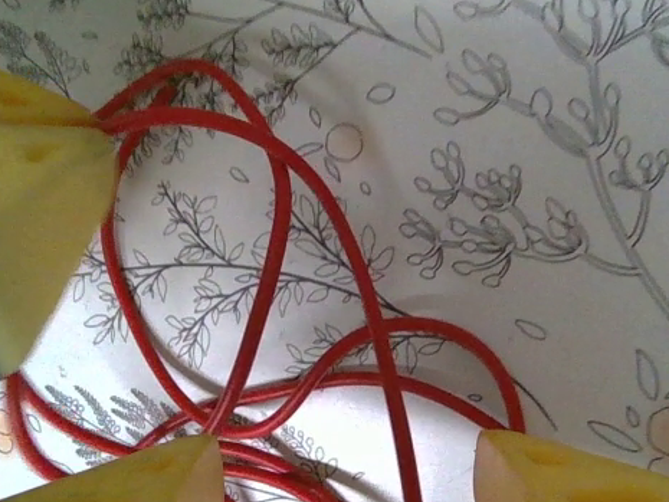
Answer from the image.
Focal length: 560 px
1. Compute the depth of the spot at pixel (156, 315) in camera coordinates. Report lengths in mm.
148
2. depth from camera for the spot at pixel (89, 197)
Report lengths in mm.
95
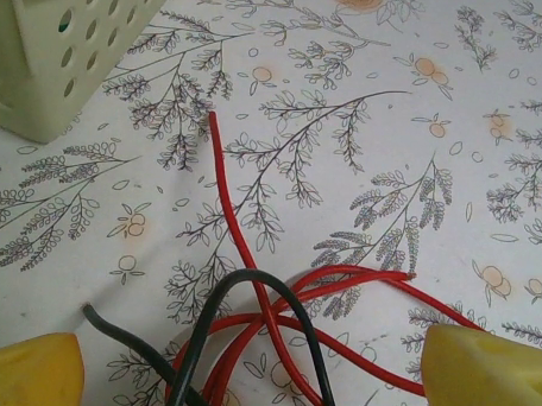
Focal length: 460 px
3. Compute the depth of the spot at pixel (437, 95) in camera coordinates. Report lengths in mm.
240
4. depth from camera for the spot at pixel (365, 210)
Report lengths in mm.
195
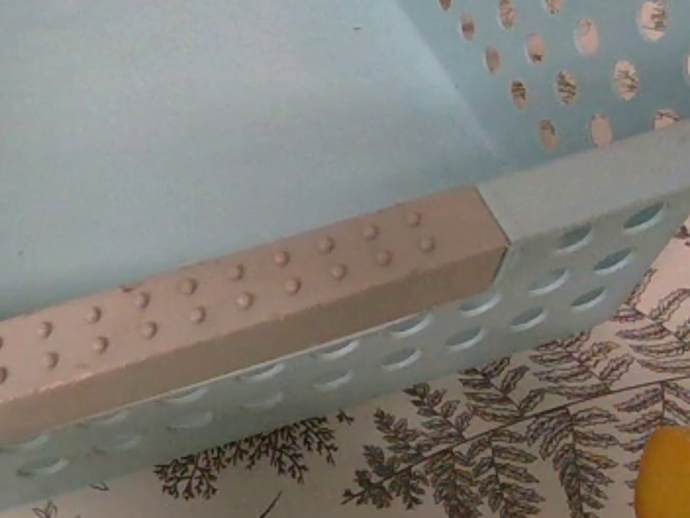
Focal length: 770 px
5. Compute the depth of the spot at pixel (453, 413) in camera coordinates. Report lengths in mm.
180
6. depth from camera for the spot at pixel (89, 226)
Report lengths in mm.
201
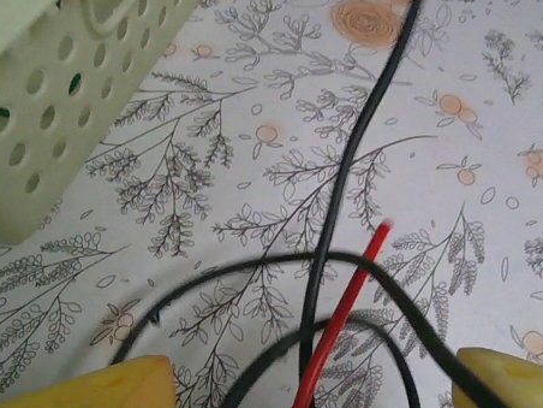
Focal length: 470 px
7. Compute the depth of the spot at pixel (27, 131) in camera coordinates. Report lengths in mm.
136
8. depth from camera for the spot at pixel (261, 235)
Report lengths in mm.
175
